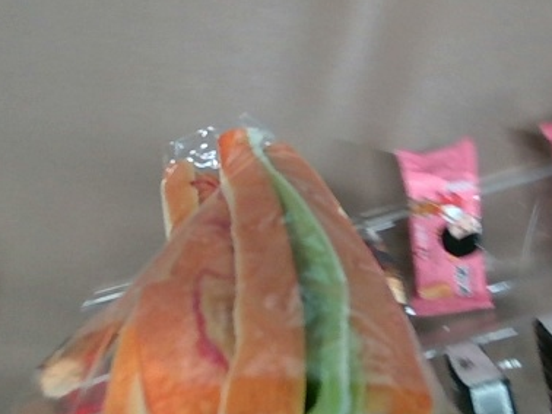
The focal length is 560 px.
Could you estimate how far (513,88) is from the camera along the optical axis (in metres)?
0.44

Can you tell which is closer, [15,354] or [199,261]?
[199,261]

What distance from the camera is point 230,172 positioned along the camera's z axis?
12.9cm

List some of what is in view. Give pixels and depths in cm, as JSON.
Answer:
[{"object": "sandwich", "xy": [259, 319], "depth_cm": 9.1}]

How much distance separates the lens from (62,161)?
0.47 m

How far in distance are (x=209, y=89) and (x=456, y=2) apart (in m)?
0.21

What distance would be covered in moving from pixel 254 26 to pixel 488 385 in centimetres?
31.1

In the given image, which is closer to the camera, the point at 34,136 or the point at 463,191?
the point at 463,191

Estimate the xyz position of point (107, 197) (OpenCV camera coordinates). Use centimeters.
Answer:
(-13.7, -0.8, 47.1)

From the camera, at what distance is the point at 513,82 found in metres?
0.44

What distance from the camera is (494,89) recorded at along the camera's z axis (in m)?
0.44

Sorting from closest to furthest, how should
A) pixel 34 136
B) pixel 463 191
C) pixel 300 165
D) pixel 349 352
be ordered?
pixel 349 352
pixel 300 165
pixel 463 191
pixel 34 136

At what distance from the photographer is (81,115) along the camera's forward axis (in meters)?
0.46

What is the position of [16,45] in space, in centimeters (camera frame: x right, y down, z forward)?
(-20.7, -13.0, 45.7)

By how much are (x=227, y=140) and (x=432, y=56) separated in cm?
34.4

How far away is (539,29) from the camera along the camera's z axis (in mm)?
432

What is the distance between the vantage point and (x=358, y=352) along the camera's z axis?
0.09m
